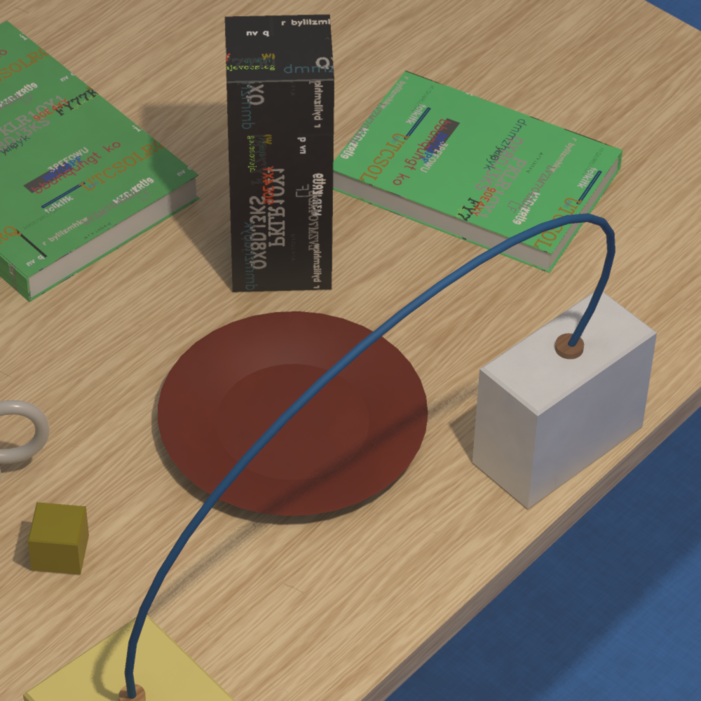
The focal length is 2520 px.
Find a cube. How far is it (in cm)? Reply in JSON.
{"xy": [58, 538], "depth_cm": 166.6}
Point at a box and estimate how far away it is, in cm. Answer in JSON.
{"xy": [280, 151], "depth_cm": 176.2}
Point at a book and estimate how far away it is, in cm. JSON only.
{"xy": [474, 169], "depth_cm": 192.8}
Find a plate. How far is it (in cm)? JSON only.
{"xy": [320, 440], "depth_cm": 176.5}
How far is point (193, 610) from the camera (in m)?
1.670
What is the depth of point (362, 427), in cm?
177.4
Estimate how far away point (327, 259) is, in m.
1.844
